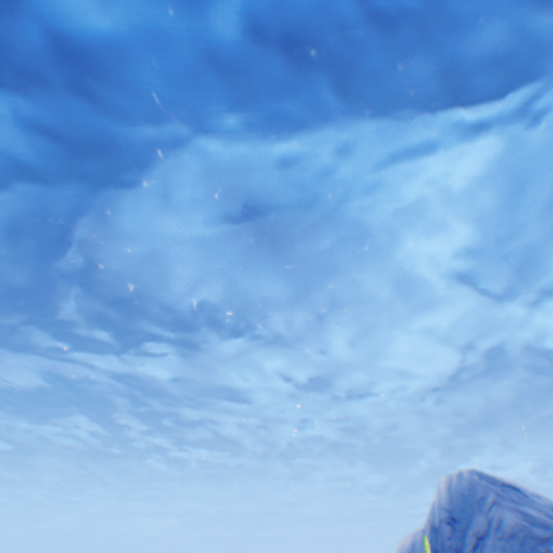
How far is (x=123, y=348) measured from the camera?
17.3 metres

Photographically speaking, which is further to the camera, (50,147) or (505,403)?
(505,403)

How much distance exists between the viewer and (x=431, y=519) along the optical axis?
22.7ft

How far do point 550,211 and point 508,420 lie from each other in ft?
50.1

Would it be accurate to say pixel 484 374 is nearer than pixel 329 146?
No

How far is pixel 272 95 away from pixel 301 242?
420cm

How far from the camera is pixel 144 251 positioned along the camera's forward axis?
41.6 feet

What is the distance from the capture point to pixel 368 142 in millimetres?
10112

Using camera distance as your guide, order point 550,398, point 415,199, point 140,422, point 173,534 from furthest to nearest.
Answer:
point 173,534
point 140,422
point 550,398
point 415,199

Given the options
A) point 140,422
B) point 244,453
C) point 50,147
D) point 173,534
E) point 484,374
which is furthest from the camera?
point 173,534

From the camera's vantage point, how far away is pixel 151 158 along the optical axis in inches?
398

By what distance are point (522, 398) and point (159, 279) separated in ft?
51.1

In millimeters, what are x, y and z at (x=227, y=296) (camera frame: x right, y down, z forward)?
(-1376, 559, 14617)

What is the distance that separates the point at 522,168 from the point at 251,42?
575 centimetres

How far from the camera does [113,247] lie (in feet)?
41.0

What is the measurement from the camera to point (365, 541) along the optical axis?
2660 inches

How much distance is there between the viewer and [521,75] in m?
9.09

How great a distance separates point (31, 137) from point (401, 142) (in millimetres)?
6529

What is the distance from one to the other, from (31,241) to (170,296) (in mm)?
3871

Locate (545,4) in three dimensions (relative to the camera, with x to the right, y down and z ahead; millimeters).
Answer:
(3548, -3637, 8116)

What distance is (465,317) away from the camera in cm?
1610

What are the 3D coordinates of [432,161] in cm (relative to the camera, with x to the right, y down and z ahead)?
(278, -207, 1062)

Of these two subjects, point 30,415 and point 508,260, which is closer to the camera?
point 508,260
